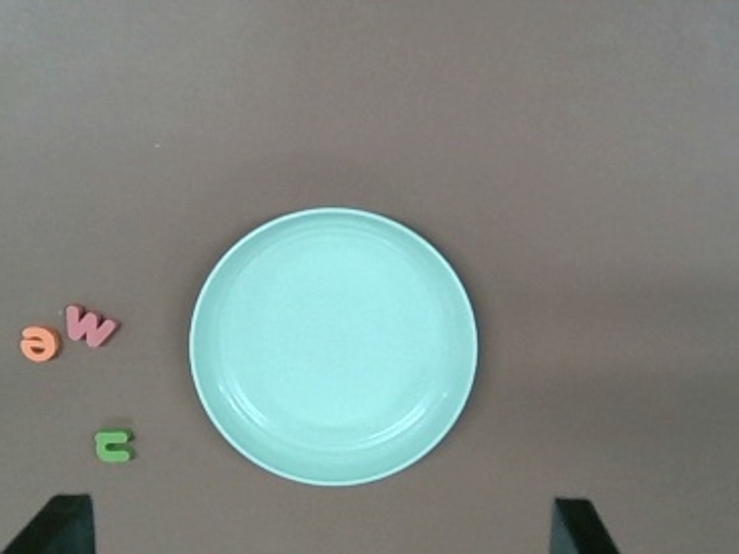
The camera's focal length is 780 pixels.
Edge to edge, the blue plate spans 19.9 cm.
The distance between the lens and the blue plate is 56.1 cm.
